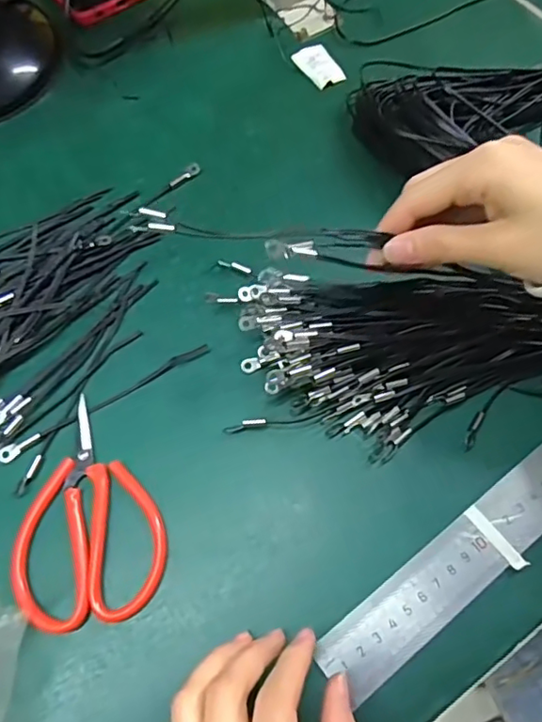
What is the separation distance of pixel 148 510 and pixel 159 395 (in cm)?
6.6

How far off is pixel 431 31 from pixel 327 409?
331 mm

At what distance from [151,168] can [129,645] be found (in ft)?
0.955

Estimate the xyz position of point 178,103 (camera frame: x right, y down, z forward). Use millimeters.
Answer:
(-66, -185, 410)

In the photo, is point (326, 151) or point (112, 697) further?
point (326, 151)

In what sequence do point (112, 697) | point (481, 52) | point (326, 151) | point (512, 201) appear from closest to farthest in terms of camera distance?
point (512, 201), point (112, 697), point (326, 151), point (481, 52)

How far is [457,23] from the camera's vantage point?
0.453 meters

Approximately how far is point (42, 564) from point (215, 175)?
10.17 inches

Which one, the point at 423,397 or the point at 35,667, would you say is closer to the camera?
the point at 35,667

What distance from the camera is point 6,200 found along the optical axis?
1.249 ft

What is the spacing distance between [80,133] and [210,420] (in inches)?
9.33

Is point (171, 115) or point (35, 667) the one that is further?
point (171, 115)

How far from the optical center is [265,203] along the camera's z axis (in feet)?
1.227

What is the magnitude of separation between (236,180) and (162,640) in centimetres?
27.8

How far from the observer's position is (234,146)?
395 mm

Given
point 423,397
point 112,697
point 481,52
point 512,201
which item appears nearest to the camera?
point 512,201

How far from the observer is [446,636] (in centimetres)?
27.5

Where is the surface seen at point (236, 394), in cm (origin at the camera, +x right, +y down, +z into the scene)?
(-2.0, 1.9, 32.5)

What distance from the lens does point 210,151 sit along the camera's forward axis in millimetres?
391

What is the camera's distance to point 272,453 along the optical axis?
0.312 m

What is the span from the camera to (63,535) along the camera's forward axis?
11.42 inches

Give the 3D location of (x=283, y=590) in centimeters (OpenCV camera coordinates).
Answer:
(0.6, 11.5, 28.7)

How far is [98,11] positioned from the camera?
438mm
